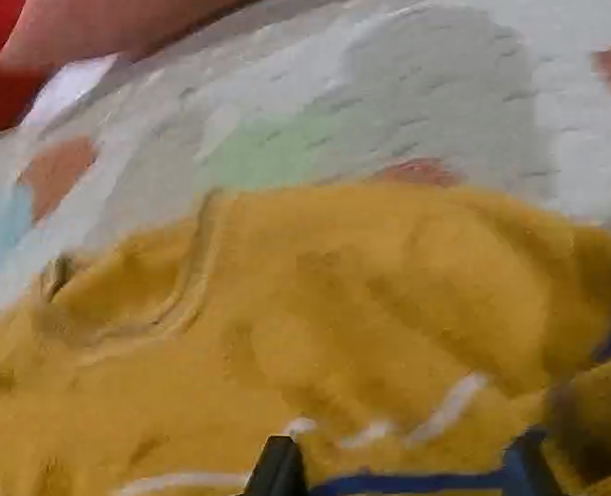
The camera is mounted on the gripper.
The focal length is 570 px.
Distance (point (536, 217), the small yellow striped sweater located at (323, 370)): 70 mm.
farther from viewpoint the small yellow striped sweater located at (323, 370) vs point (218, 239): Point (218, 239).
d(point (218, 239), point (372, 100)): 99 mm.
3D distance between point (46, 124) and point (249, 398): 464 mm.
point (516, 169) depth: 192 mm.
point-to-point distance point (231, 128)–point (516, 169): 167 mm.
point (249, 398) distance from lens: 143 mm.
